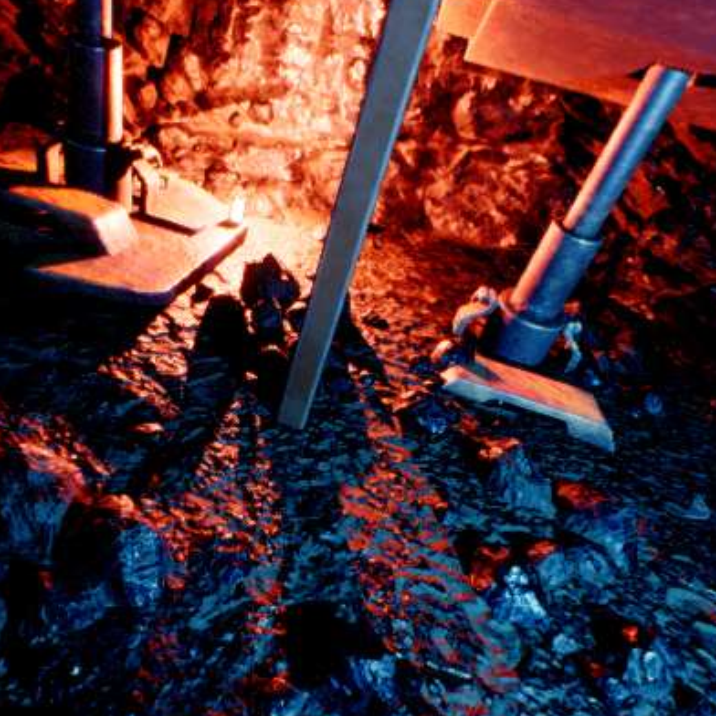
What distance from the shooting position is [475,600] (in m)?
1.81

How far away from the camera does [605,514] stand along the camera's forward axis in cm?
226

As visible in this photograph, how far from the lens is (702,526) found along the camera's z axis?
2654 mm

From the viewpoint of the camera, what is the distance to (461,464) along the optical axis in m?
2.40

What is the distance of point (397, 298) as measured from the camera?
149 inches

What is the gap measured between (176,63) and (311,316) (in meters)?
3.93

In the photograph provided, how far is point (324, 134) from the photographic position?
517 cm

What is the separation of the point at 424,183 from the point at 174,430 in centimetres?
398

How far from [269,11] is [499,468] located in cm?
411

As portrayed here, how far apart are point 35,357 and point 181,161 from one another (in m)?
3.33

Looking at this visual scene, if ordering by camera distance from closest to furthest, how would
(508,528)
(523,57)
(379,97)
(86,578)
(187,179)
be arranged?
(86,578) → (379,97) → (508,528) → (523,57) → (187,179)

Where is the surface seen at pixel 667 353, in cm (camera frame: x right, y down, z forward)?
(209, 2, 444)

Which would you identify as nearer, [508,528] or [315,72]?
[508,528]

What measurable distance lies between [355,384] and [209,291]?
35.6 inches

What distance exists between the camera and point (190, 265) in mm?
3013

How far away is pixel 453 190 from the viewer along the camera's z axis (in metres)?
5.45

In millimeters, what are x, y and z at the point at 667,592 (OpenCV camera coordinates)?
(1111, 867, 2208)

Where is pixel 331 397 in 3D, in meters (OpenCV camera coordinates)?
(-0.12, 0.18, 2.52)

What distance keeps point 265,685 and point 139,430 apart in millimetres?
1001

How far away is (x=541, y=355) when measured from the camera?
11.4ft

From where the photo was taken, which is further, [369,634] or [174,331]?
[174,331]

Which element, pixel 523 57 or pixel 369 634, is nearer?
pixel 369 634

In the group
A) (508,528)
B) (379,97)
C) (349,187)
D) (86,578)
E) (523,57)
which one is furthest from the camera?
(523,57)
